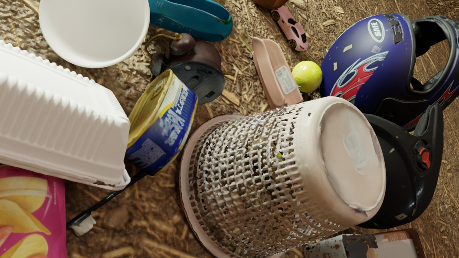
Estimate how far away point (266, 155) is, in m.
0.66
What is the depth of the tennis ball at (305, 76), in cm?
83.5
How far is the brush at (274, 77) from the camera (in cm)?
73.7
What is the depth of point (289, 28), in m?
0.89
